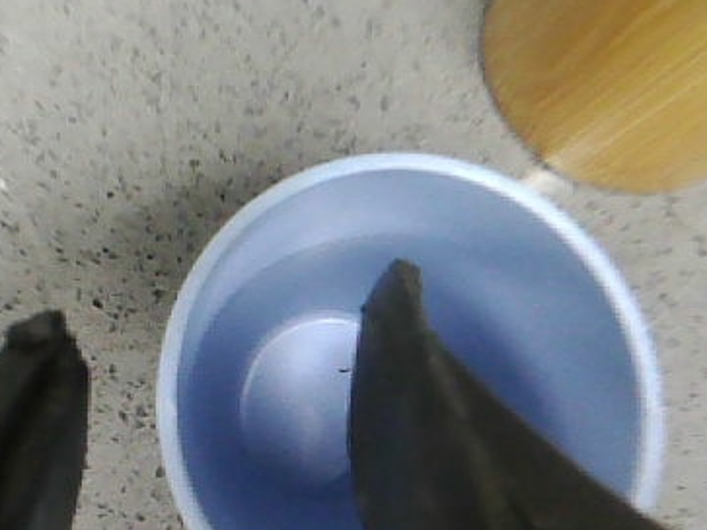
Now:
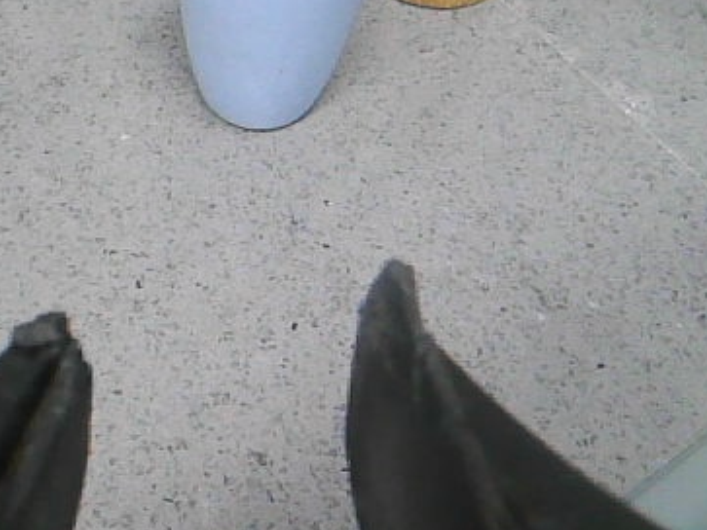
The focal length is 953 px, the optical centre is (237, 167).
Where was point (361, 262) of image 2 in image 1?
out of view
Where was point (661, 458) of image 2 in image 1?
out of view
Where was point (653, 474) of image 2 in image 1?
out of view
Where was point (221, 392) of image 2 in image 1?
out of view
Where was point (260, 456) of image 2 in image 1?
out of view
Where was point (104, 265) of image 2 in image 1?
out of view
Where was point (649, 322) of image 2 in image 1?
out of view
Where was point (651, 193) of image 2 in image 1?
out of view
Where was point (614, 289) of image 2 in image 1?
out of view
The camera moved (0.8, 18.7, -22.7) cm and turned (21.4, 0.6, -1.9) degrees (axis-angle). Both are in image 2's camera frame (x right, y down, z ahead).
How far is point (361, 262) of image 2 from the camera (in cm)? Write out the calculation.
Same point in image 1: out of view, so can't triangulate
Depth ≈ 38.3 cm
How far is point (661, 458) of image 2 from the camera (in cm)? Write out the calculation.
Same point in image 1: out of view, so can't triangulate
Depth ≈ 34.1 cm
